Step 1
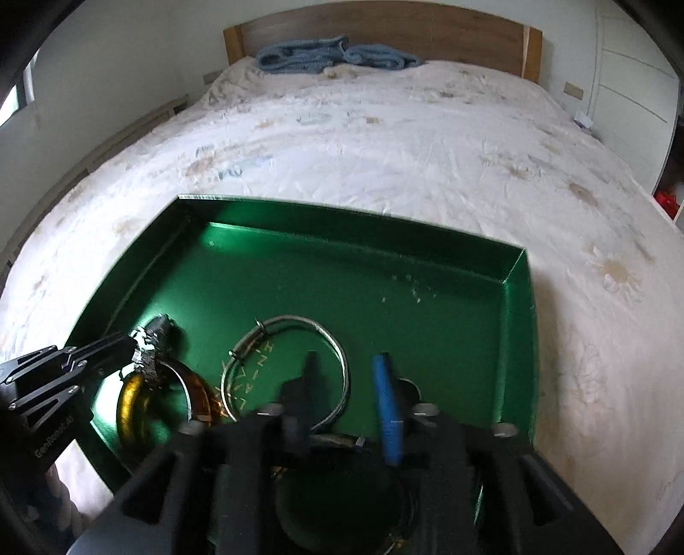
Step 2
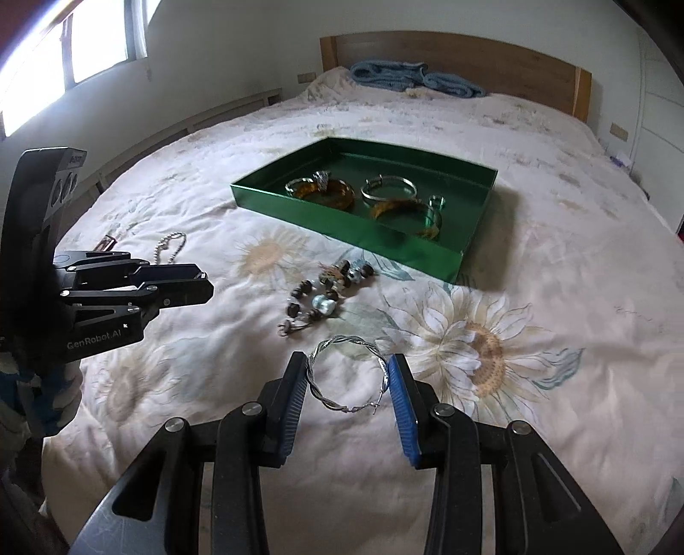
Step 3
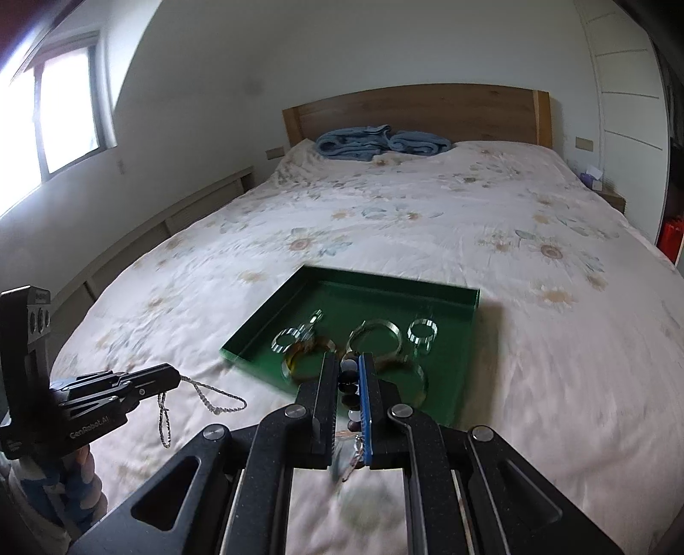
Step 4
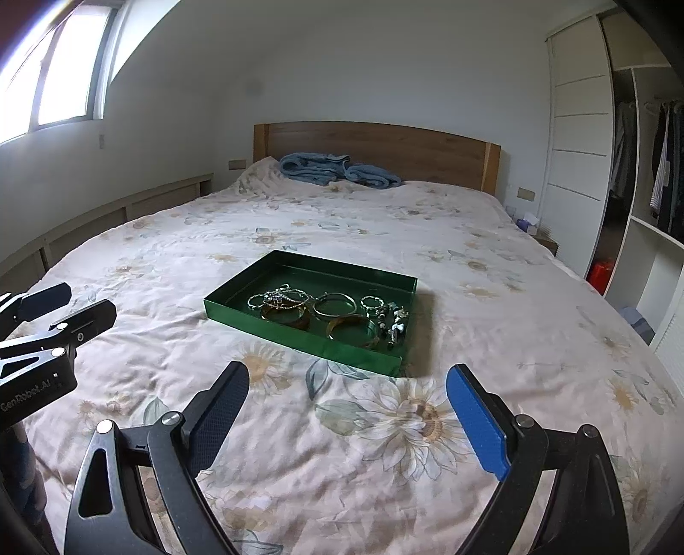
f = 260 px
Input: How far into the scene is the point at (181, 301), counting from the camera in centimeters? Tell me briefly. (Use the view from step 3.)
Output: About 51 centimeters from the camera.
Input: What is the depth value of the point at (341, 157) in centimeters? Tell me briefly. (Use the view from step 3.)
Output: Roughly 134 centimeters from the viewpoint.
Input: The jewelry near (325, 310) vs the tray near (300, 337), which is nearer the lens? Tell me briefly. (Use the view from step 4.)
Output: Looks like the tray.
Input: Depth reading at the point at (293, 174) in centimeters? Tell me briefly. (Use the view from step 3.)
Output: About 137 centimeters from the camera.
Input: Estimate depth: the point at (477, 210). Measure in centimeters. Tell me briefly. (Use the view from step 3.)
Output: Maybe 63 centimeters.
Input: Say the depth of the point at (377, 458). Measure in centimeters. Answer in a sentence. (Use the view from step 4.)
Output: The camera is 21 centimeters from the point at (377, 458).
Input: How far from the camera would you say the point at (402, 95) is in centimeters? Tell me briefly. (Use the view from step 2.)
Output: 108 centimeters or so.
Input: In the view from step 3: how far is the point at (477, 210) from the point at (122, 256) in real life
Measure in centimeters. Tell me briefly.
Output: ~166 centimeters
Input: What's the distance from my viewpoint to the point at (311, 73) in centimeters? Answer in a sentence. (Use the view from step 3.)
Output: I'd estimate 139 centimeters.
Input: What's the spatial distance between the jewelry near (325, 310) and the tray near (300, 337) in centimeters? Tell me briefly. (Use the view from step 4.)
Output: About 10 centimeters.
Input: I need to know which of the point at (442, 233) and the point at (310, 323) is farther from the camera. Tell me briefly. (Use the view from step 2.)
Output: the point at (442, 233)
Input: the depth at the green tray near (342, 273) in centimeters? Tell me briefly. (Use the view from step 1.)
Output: 18 centimeters.
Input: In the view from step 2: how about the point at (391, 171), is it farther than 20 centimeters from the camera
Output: yes
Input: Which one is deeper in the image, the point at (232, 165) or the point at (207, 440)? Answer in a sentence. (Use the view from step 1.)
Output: The more distant is the point at (232, 165).
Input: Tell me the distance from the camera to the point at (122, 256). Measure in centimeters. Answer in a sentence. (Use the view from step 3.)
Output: Its depth is about 106 centimeters.
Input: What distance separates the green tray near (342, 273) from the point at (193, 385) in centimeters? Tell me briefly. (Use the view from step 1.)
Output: approx 12 centimeters
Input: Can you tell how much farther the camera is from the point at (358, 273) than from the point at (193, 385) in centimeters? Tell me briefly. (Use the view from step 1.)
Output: Roughly 6 centimeters.
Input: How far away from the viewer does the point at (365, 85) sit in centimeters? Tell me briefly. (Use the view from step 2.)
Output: Close to 114 centimeters.
